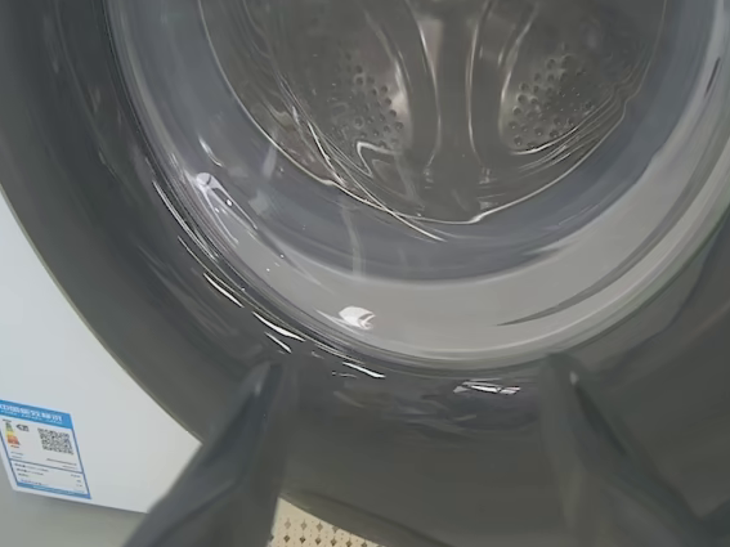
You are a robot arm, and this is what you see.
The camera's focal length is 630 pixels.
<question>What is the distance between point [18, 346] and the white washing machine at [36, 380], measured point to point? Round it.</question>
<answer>3 centimetres</answer>
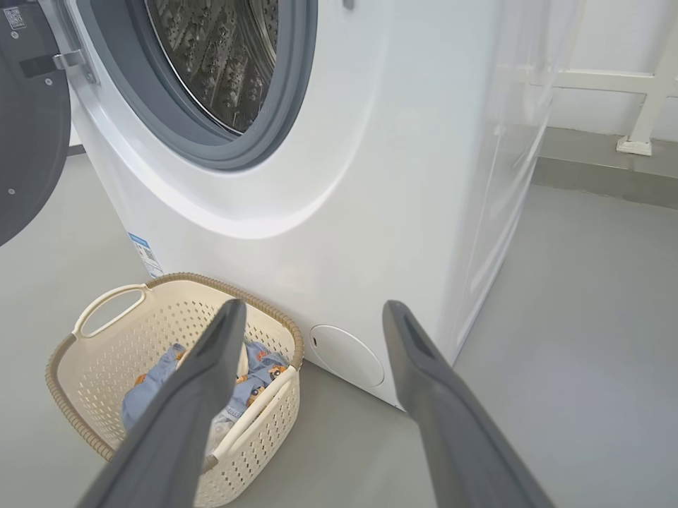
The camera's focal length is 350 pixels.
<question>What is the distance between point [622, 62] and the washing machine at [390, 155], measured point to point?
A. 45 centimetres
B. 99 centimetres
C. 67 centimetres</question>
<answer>B. 99 centimetres</answer>
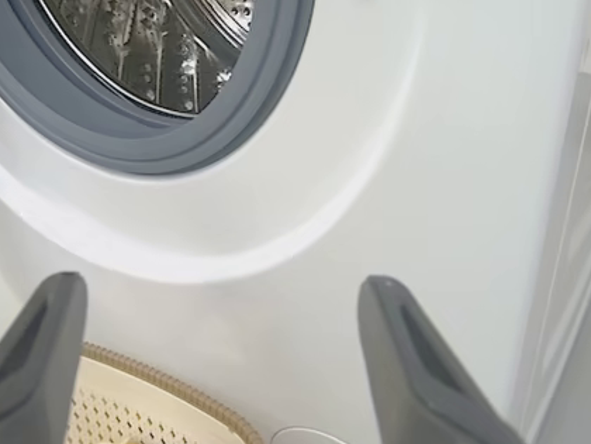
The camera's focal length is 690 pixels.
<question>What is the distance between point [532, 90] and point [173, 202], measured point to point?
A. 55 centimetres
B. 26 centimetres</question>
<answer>B. 26 centimetres</answer>
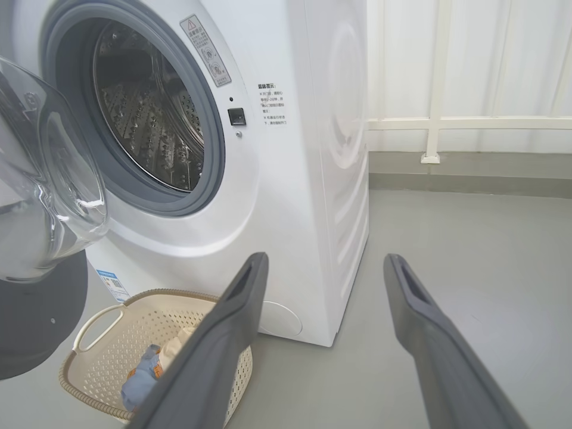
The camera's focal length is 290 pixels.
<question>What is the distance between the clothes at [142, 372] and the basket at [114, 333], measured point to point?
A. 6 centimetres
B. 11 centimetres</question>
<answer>B. 11 centimetres</answer>
